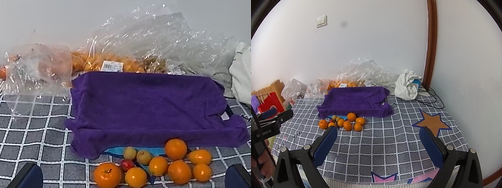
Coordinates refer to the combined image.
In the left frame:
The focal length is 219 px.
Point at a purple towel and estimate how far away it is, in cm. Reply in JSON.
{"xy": [152, 105], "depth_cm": 50.0}
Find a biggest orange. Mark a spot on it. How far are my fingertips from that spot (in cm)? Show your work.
Where the fingertips would meet: at (133, 159), depth ≈ 13.1 cm
Biggest orange: at (107, 175), depth ≈ 31.1 cm
Forward = object depth - fingertip depth = 31.1 - 13.1 = 18.0 cm
Right of the fingertips ≈ -4.0 cm
Down from the fingertips ≈ 7.4 cm
Total distance = √(forward² + right² + down²) = √(18.0² + (-4.0)² + 7.4²) = 19.9 cm
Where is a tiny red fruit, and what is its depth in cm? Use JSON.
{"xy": [126, 164], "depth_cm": 34.7}
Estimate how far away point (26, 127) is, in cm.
40.5
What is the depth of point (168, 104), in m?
0.510
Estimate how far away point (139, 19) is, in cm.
60.4
